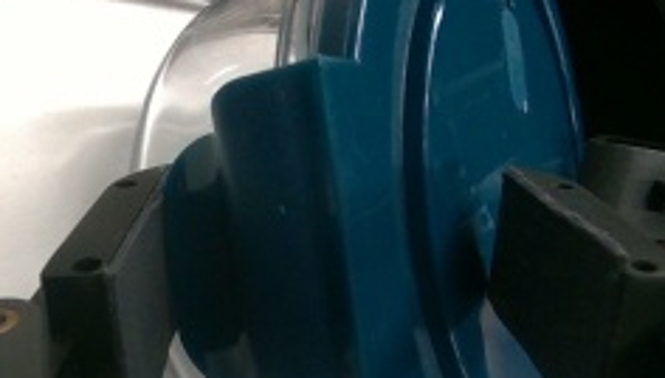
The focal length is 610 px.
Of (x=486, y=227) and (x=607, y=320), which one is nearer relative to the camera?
(x=607, y=320)

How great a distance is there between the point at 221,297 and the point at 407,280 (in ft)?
0.100

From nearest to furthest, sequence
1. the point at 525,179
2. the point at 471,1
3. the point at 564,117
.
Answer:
the point at 525,179, the point at 471,1, the point at 564,117

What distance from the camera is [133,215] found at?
91 mm

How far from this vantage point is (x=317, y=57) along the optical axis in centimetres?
8.3

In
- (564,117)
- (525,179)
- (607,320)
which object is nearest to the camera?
(607,320)

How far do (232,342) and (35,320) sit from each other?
1.41 inches

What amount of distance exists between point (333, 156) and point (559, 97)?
0.127 metres

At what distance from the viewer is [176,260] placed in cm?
10.1

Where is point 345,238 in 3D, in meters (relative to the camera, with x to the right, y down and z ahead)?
(0.002, 0.007, 0.083)

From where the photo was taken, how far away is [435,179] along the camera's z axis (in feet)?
0.335

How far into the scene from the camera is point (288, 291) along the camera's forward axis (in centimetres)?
8.6

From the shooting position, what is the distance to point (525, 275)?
0.339 feet

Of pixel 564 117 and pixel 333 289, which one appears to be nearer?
pixel 333 289

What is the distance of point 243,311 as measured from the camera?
0.090m

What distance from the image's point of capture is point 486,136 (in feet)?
0.425

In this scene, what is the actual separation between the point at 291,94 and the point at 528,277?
0.050 metres

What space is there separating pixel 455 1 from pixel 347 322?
68 mm

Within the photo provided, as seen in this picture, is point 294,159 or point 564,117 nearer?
point 294,159

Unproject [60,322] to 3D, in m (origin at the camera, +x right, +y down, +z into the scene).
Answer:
(-0.035, 0.017, 0.076)

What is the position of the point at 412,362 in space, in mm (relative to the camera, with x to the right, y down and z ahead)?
(12, 27, 94)

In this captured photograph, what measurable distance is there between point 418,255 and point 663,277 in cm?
3.5

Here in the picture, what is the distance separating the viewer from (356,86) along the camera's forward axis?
8.9 centimetres
